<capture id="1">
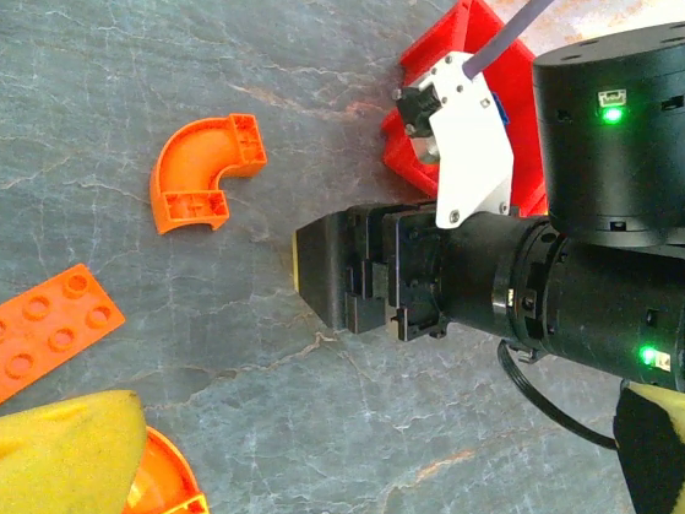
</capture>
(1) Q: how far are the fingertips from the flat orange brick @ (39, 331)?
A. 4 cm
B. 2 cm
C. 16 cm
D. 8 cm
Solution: C. 16 cm
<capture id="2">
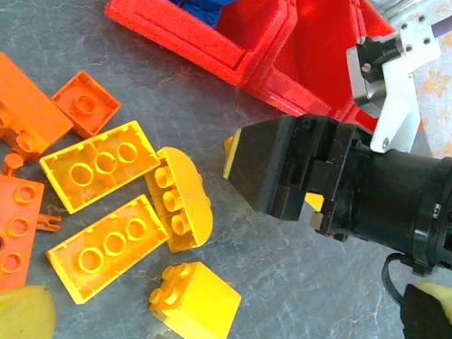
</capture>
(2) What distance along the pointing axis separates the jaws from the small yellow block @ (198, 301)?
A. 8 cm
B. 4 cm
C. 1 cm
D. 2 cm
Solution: A. 8 cm
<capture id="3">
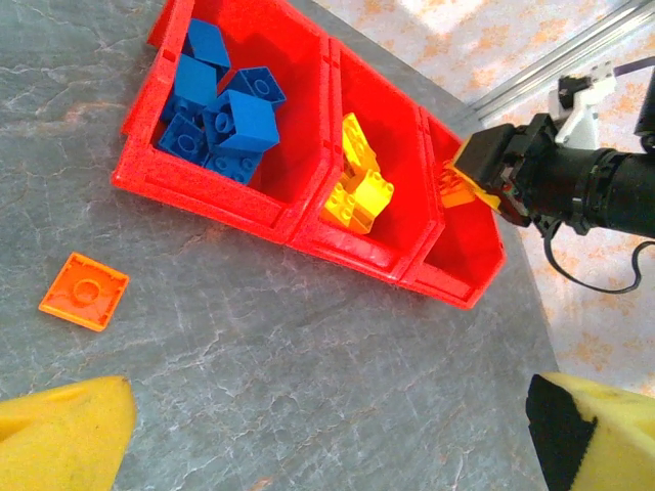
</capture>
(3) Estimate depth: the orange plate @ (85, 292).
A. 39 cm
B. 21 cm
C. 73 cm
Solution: B. 21 cm
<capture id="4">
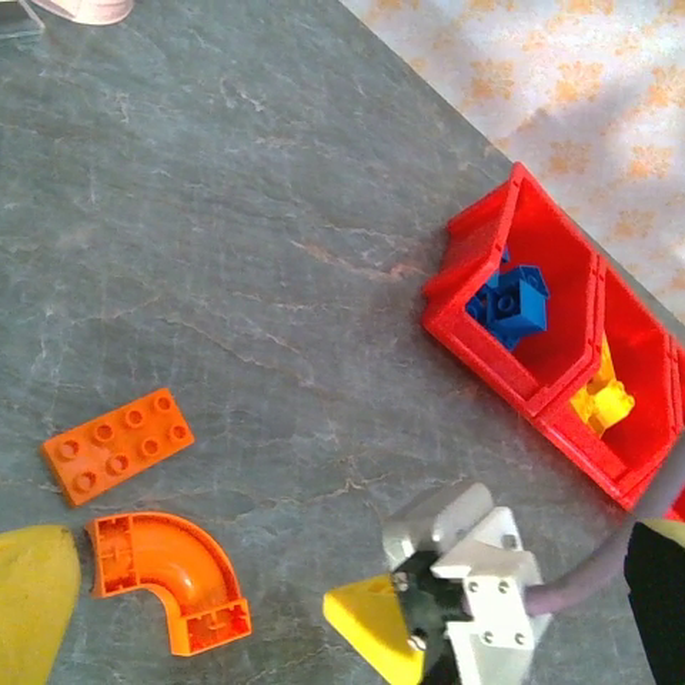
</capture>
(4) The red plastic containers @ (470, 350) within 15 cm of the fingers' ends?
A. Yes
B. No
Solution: B. No
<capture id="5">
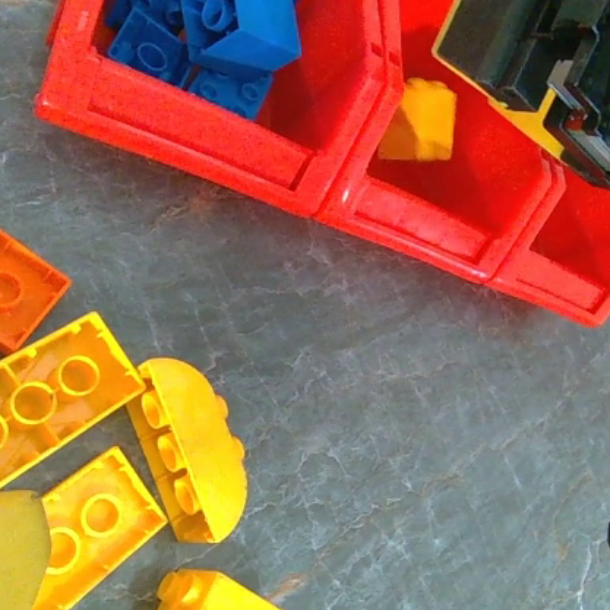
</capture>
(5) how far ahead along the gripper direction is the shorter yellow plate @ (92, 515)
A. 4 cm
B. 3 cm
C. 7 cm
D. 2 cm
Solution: C. 7 cm
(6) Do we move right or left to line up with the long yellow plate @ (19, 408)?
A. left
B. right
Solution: A. left
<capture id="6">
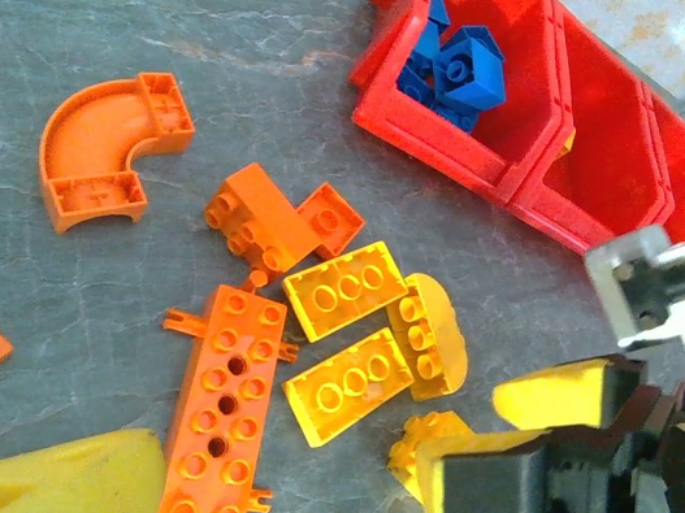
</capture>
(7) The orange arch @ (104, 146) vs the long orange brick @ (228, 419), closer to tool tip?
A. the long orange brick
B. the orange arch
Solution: A. the long orange brick
